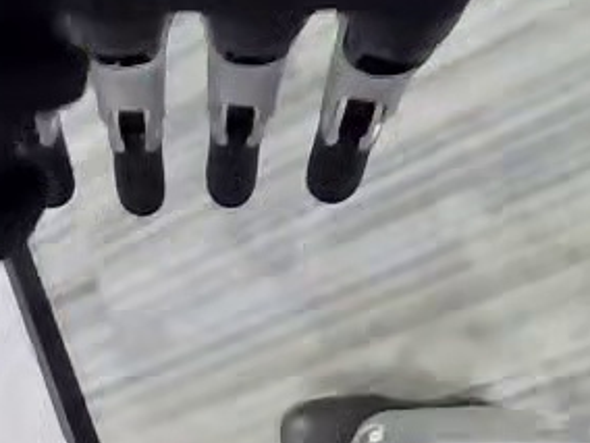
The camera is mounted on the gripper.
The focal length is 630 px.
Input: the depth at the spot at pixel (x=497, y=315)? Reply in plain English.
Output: The camera is separated from the spot at pixel (x=497, y=315) by 550 mm.
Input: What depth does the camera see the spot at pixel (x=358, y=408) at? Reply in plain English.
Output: The distance between the lens and the spot at pixel (x=358, y=408) is 549 mm.
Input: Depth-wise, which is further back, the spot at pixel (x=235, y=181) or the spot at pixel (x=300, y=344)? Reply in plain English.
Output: Between the spot at pixel (x=235, y=181) and the spot at pixel (x=300, y=344), the more distant from the lens is the spot at pixel (x=300, y=344).
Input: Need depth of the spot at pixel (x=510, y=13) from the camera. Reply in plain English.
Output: The distance from the camera to the spot at pixel (x=510, y=13) comes out to 593 mm.
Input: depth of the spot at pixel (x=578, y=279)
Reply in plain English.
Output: From the viewpoint of this photo, the spot at pixel (x=578, y=279) is 542 mm away.
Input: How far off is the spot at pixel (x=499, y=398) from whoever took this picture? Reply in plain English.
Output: The distance from the camera to the spot at pixel (x=499, y=398) comes out to 537 mm.
